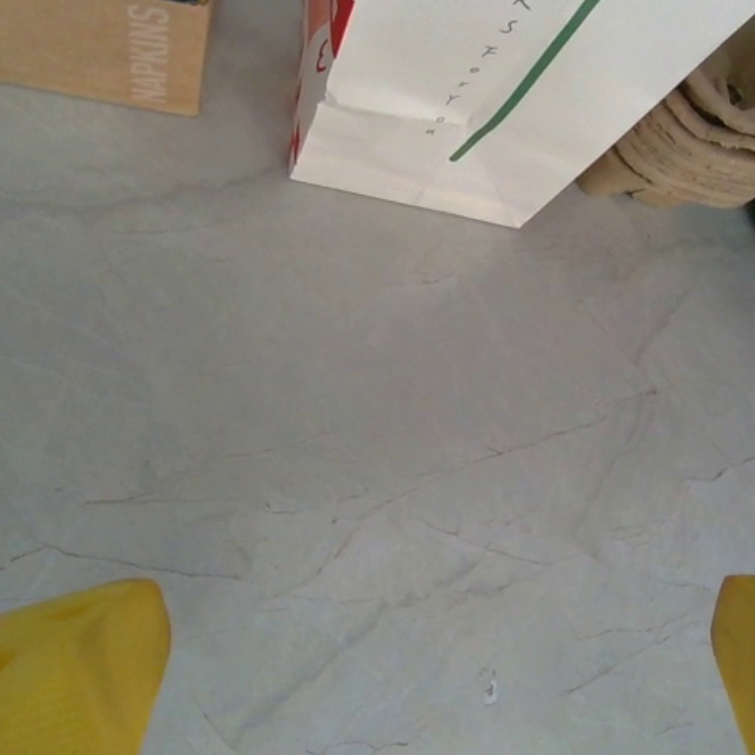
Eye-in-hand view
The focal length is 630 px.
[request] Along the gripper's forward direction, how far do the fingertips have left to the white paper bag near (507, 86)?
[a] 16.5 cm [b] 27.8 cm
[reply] [a]
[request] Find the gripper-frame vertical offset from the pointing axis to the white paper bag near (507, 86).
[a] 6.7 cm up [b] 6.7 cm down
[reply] [a]
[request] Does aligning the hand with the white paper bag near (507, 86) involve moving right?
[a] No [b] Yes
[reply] [b]
